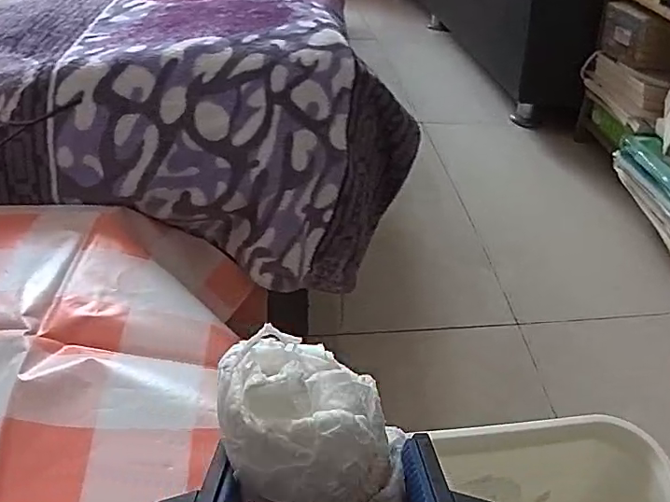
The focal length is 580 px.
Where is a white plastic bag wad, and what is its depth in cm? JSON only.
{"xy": [314, 454], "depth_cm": 9.8}
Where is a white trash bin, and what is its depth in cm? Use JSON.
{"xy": [588, 488], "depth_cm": 33.0}
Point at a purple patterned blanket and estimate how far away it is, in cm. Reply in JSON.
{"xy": [178, 76], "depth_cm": 46.7}
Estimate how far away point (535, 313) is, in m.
0.750
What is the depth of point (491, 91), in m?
1.308
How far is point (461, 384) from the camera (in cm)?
66.1
